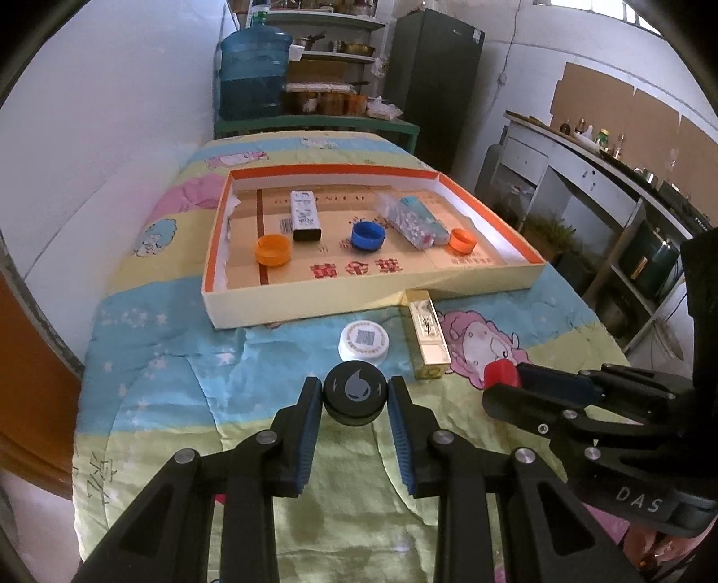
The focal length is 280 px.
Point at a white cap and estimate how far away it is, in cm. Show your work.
Position in the image: (363, 340)
Edges: (339, 338), (389, 345)
Size in pixels = sqrt((389 - 339)^2 + (345 - 338)^2) = 50 px
Real size ≈ 2.9 cm
Depth = focal length * real size / size in pixels = 280 * 2.9 / 50 = 16.2 cm
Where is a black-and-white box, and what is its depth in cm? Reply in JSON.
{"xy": [305, 215], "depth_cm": 24.0}
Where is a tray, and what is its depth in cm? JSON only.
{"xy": [313, 302], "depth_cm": 17.0}
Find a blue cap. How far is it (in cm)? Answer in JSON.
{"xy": [367, 236], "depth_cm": 24.6}
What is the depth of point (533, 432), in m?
0.10
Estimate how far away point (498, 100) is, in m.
1.46
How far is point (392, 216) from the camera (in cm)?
26.8
